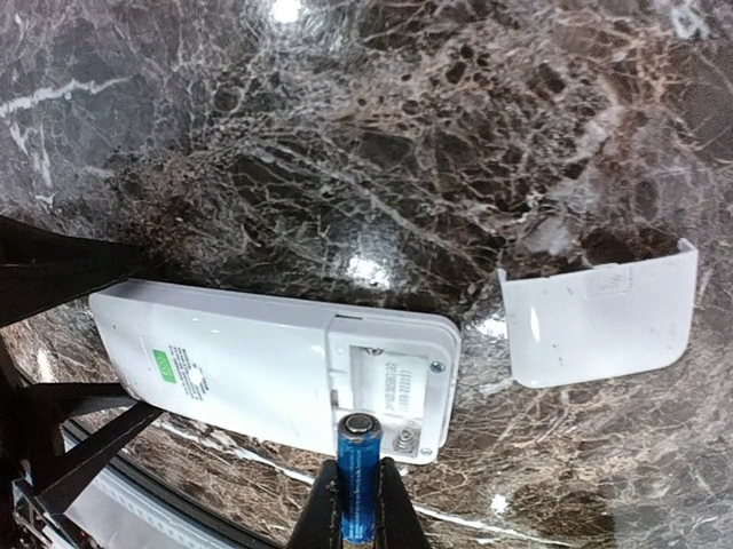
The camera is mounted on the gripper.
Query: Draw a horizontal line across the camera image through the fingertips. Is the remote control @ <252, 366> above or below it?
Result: above
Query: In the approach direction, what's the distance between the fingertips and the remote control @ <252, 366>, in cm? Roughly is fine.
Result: 3
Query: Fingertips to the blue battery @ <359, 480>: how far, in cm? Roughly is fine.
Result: 1
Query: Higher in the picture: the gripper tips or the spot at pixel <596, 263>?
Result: the spot at pixel <596, 263>
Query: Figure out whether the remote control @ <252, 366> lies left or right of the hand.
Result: left
